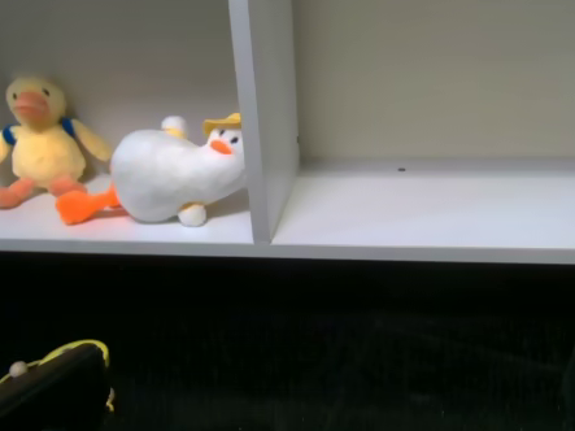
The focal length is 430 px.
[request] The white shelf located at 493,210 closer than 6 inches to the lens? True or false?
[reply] false
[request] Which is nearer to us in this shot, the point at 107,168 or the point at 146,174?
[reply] point at 146,174
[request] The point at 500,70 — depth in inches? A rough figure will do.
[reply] 17
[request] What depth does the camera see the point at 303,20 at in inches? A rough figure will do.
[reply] 17
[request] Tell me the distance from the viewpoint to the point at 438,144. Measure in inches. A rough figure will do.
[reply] 19
